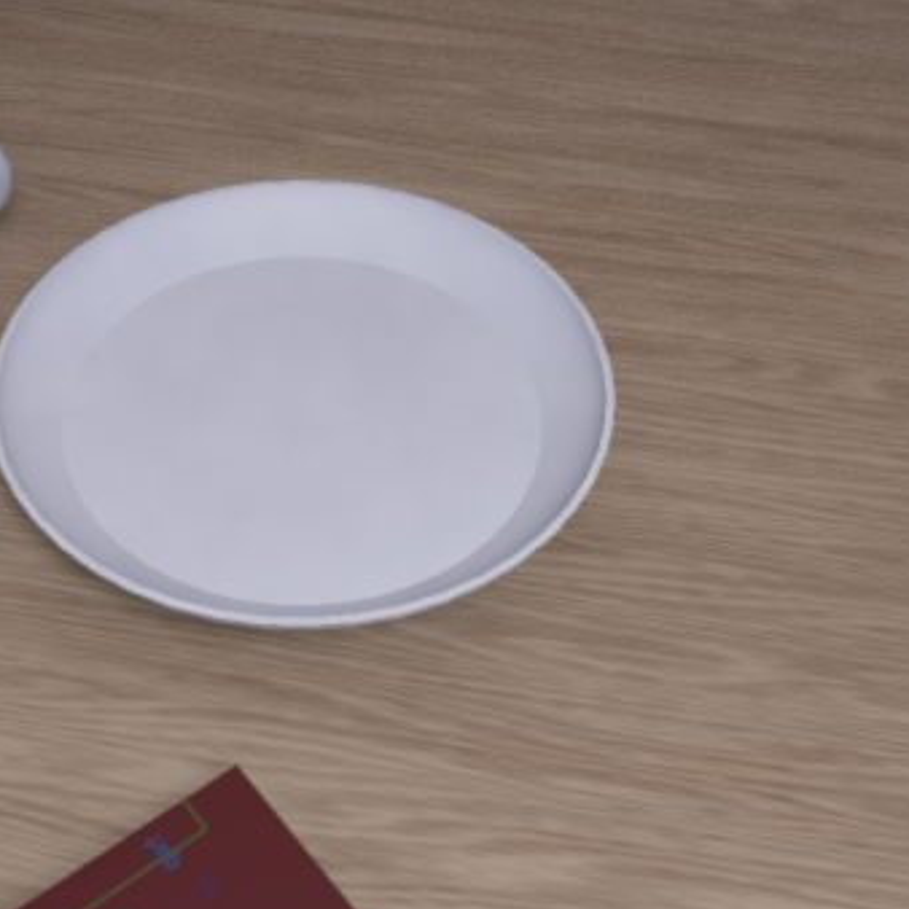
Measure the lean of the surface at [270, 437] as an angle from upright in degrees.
90°
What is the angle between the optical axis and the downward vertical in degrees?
42°
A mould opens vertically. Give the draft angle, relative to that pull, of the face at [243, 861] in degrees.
90°
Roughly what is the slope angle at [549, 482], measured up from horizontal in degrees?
37°
